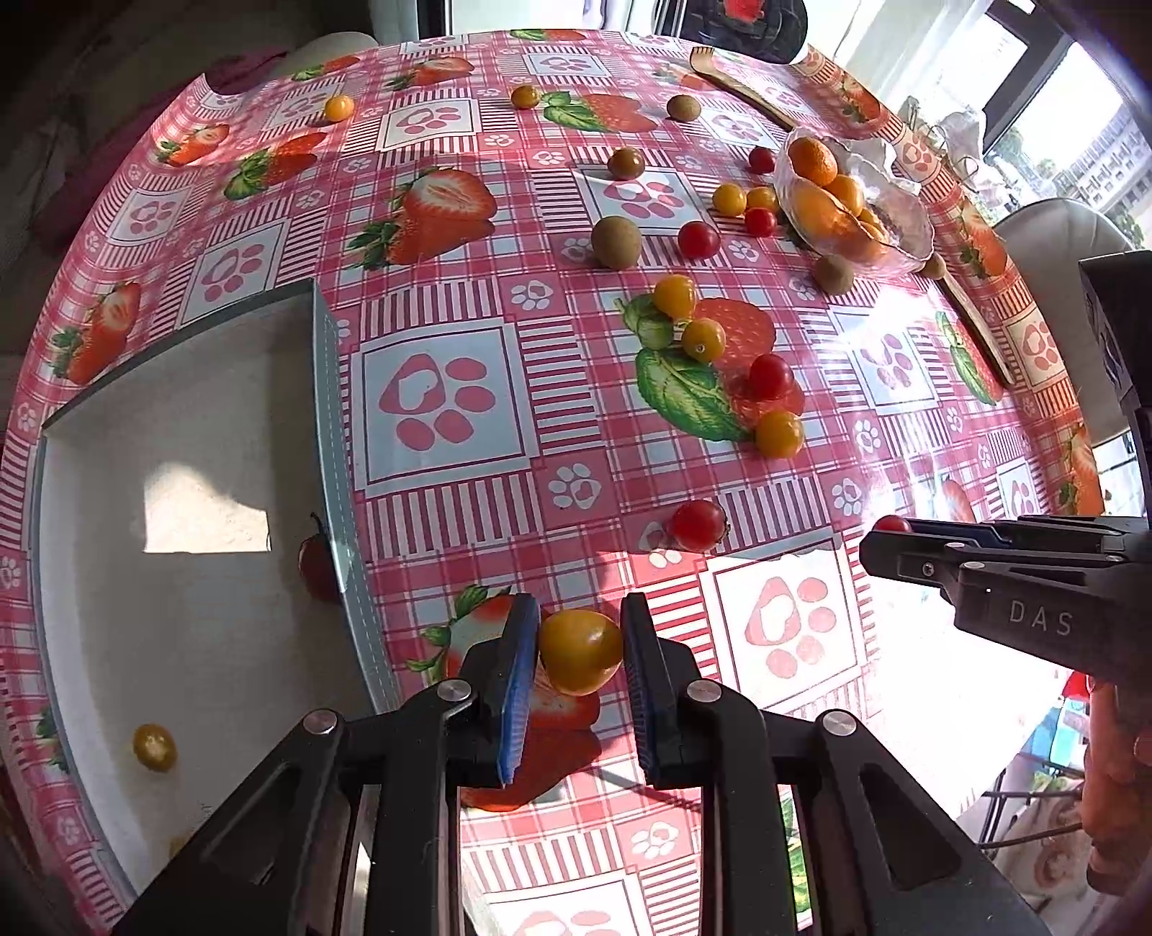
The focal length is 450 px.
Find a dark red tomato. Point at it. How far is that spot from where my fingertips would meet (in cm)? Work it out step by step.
Where the fingertips would meet: pixel (579, 607), depth ~ 13.1 cm
Dark red tomato: pixel (698, 524), depth ~ 15.9 cm
Forward = object depth - fingertip depth = 15.9 - 13.1 = 2.8 cm
Right of the fingertips ~ 4.3 cm
Down from the fingertips ~ -2.3 cm
Total distance = sqrt(forward**2 + right**2 + down**2) = sqrt(2.8**2 + 4.3**2 + (-2.3)**2) = 5.6 cm
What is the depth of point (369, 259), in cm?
19.1
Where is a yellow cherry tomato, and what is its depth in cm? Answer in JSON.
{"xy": [582, 645], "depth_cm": 10.9}
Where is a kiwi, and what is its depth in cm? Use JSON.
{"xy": [613, 235], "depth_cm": 18.4}
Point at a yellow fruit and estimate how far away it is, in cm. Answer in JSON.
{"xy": [842, 186], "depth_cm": 22.1}
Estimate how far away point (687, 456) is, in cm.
18.2
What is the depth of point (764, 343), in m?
0.205
